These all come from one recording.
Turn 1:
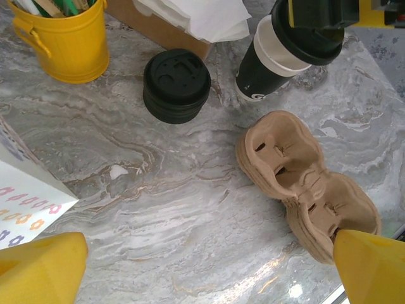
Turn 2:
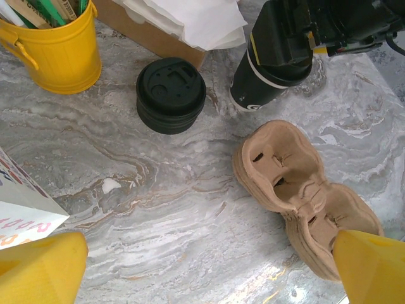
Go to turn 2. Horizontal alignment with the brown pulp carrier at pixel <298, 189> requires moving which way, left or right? Right
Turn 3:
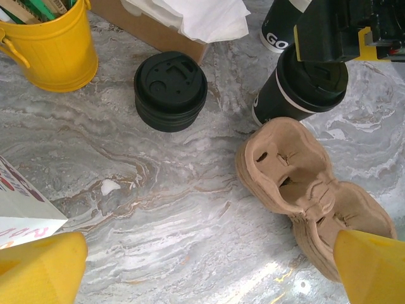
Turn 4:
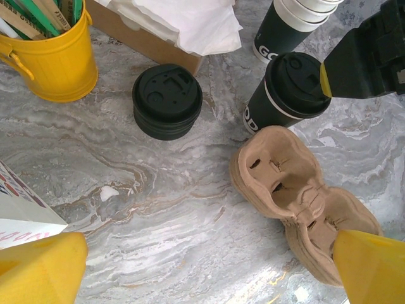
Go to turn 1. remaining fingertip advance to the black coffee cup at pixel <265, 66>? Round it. 27 centimetres
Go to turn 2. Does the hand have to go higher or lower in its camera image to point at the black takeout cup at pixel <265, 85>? Up
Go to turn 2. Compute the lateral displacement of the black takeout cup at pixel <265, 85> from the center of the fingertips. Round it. Right by 7 centimetres
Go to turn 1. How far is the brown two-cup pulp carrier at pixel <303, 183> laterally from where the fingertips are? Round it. Right by 12 centimetres
